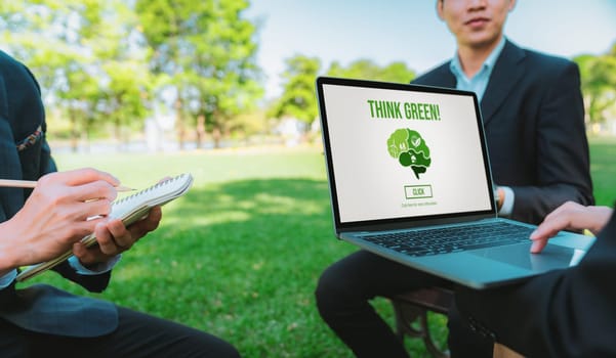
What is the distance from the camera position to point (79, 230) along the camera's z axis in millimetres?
1046

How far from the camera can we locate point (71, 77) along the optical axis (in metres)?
25.5

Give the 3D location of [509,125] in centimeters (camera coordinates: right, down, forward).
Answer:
(97, -26, 214)

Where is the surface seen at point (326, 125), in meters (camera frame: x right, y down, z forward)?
(0.06, -0.18, 1.45)

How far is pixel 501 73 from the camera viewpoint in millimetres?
2238

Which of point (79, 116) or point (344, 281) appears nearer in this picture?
point (344, 281)

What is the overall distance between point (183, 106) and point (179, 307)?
3378 centimetres

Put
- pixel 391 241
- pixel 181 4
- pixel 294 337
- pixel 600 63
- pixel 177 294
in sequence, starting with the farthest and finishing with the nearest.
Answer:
1. pixel 600 63
2. pixel 181 4
3. pixel 177 294
4. pixel 294 337
5. pixel 391 241

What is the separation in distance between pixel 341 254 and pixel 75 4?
24956 millimetres

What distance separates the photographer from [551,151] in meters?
2.07

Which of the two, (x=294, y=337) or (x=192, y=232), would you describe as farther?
(x=192, y=232)

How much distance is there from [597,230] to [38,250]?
4.57ft

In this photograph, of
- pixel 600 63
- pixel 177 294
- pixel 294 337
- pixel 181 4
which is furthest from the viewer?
pixel 600 63

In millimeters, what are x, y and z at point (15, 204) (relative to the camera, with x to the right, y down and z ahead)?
(-914, 79, 1390)

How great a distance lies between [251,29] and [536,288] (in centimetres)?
3327

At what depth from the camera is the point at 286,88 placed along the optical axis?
149 feet

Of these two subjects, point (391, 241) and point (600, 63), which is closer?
point (391, 241)

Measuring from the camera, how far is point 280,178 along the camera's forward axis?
521 inches

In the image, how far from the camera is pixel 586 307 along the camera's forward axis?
0.63 meters

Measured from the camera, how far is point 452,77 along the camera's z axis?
250 cm

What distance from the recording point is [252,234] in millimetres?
6082

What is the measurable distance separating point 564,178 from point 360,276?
1046mm

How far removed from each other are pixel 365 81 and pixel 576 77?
4.20 feet
